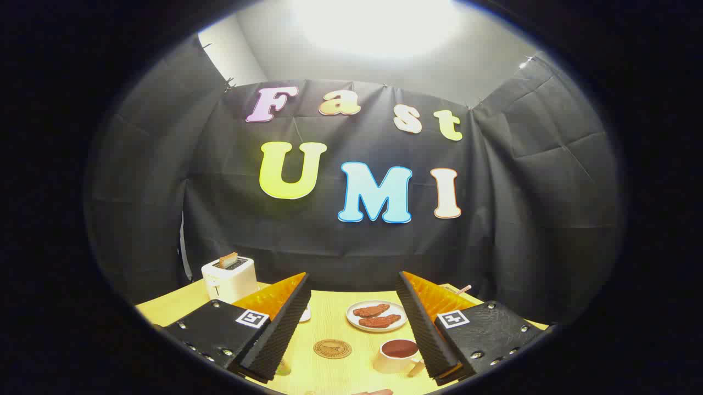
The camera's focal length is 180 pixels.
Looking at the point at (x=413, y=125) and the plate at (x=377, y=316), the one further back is the point at (x=413, y=125).
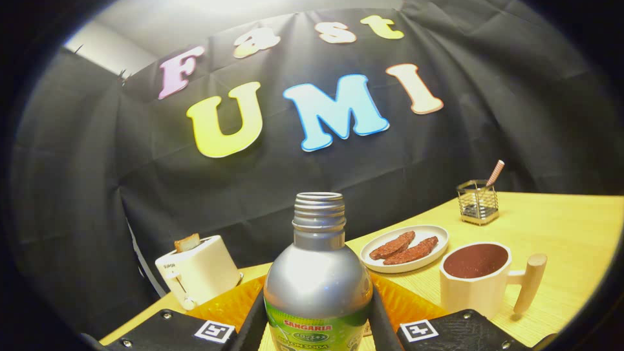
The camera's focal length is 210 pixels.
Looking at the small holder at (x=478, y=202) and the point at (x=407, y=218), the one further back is the point at (x=407, y=218).
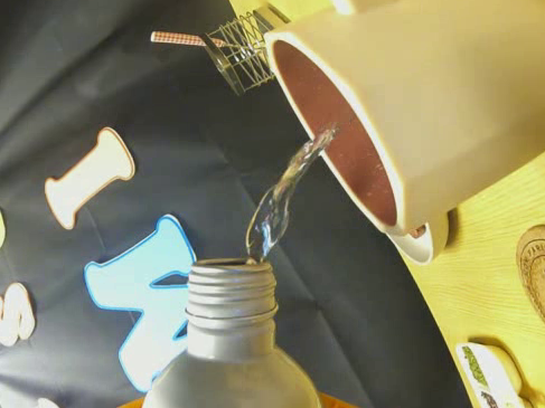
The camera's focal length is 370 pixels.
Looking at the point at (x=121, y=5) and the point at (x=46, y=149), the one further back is the point at (x=46, y=149).
